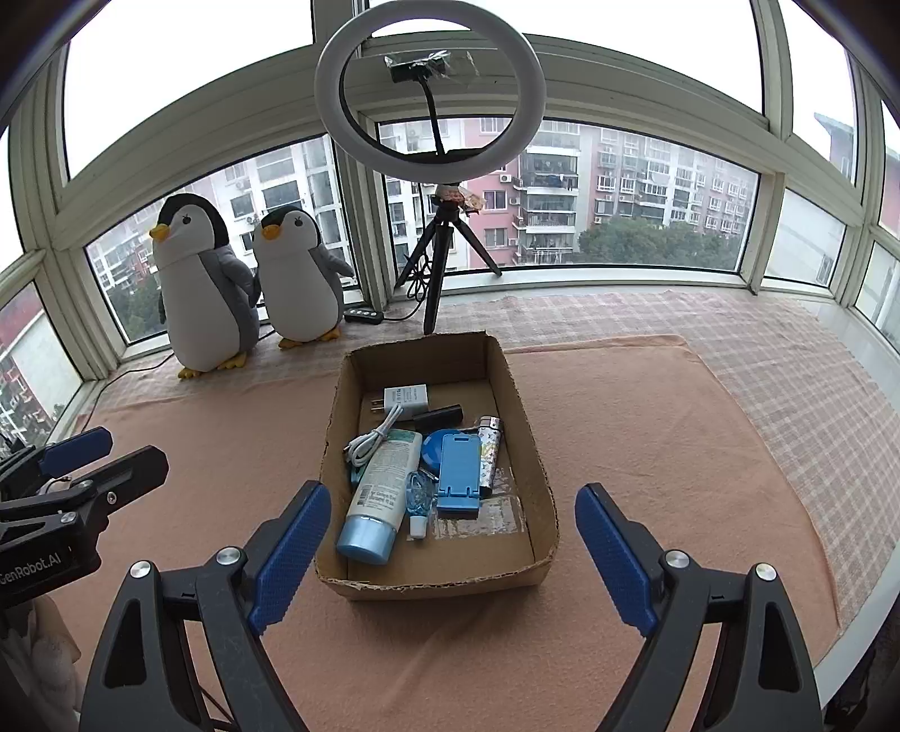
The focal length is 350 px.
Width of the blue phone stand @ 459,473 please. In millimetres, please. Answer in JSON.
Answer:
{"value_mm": 39}
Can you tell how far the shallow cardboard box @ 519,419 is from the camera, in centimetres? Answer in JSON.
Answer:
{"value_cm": 32.5}
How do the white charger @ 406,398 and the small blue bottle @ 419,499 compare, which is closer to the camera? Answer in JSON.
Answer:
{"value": "small blue bottle"}
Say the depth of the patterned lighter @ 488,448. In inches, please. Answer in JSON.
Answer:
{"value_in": 13.9}
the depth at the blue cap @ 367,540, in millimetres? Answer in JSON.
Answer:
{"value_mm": 263}
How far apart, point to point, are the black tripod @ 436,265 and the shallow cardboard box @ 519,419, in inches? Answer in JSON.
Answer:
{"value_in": 10.3}
